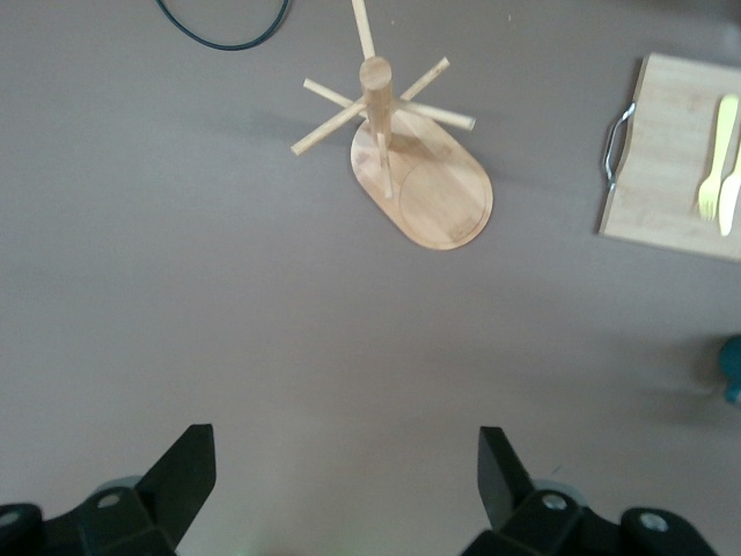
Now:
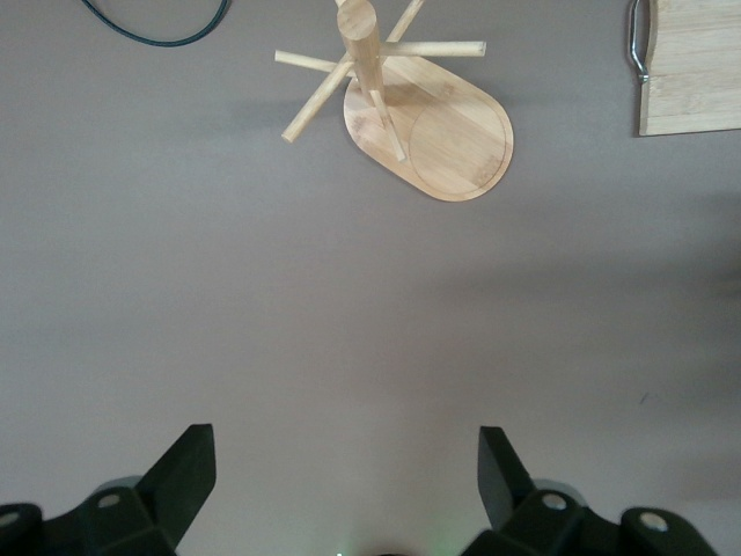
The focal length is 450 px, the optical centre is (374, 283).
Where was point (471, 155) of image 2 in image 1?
[452, 212]
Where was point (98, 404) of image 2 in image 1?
[47, 351]
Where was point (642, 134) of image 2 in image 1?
[600, 233]
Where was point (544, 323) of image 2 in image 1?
[482, 378]
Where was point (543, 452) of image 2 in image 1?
[455, 499]
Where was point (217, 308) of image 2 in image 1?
[189, 288]
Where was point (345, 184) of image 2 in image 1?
[336, 208]
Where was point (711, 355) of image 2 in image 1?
[622, 443]
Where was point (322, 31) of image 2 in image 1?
[351, 73]
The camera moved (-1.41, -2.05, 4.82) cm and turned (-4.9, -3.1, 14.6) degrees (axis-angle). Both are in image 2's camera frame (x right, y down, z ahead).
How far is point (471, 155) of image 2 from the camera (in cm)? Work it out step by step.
Match in image 1: (452, 212)
Lens distortion: small
Corrected for the turn = (452, 212) rotated by (4.9, 3.1, -14.6) degrees = (453, 150)
Parallax in x = 453 - 471 = -18 px
Pixels from centre = 453 - 374 = 79 px
Depth = (focal length · move right - pixels from centre · move ahead) / parallax = (450 · (-1.41) - 79 · 4.82) / (-18) = (-634.5 - 380.78) / (-18) = -1015.28 / (-18) = 56.4 cm
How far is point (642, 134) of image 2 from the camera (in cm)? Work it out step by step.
Match in image 1: (600, 233)
Lens distortion: small
Corrected for the turn = (600, 233) rotated by (4.9, 3.1, -14.6) degrees = (610, 130)
Parallax in x = 610 - 642 = -32 px
Pixels from centre = 610 - 374 = 236 px
Depth = (focal length · move right - pixels from centre · move ahead) / parallax = (450 · (-1.41) - 236 · 4.82) / (-32) = (-634.5 - 1137.52) / (-32) = -1772.02 / (-32) = 55.4 cm
